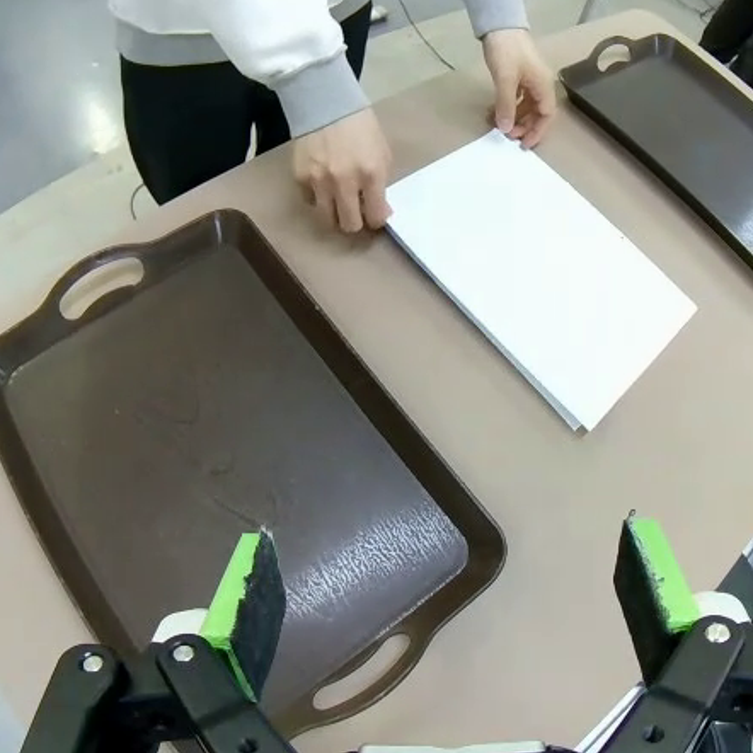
What is the longest dimension of the paper?
a: 136 mm
b: 300 mm
c: 62 mm
b: 300 mm
What's the depth of the paper in this frame?
a: 1526 mm
b: 579 mm
c: 940 mm
b: 579 mm
